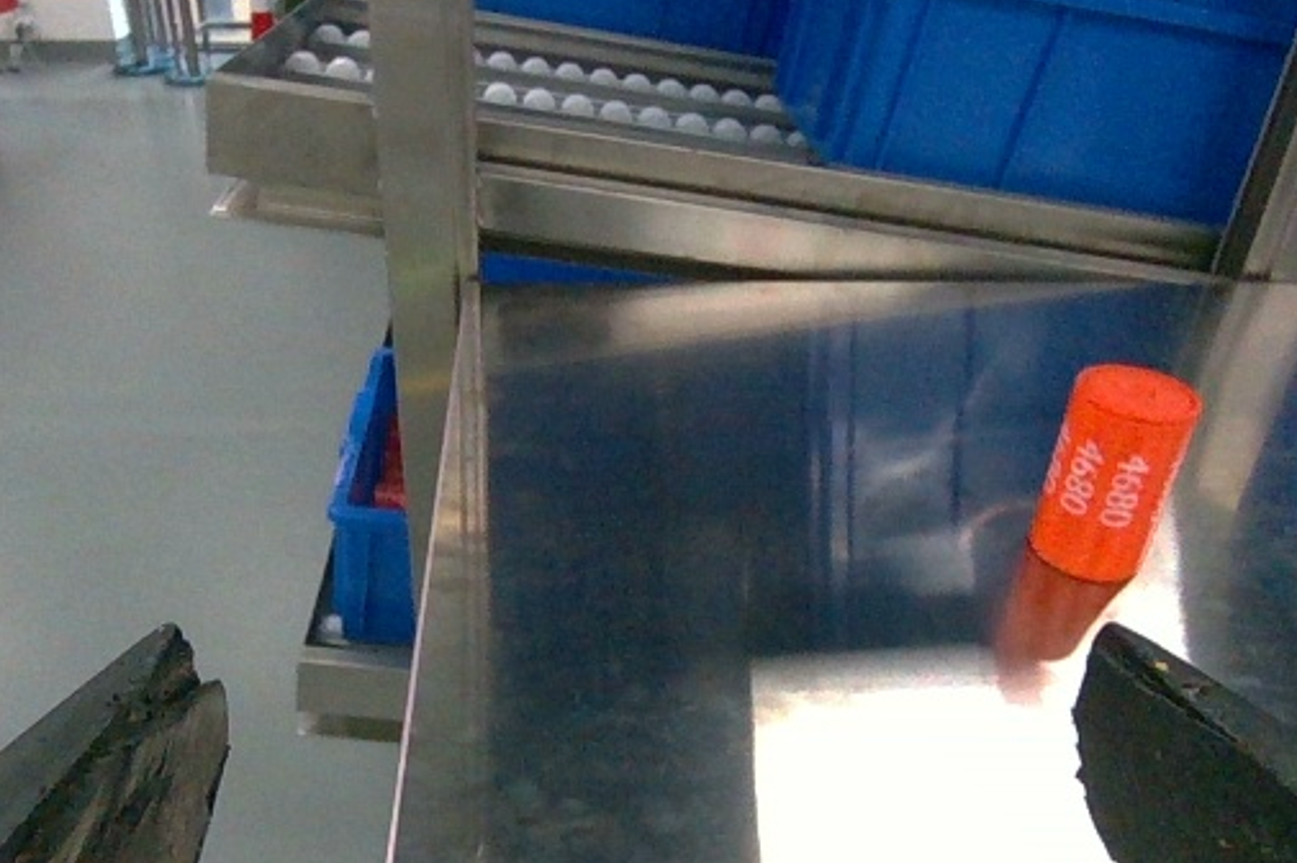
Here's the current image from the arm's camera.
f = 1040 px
the capacitor size along longest axis	4 inches.
depth at the capacitor	17 inches.
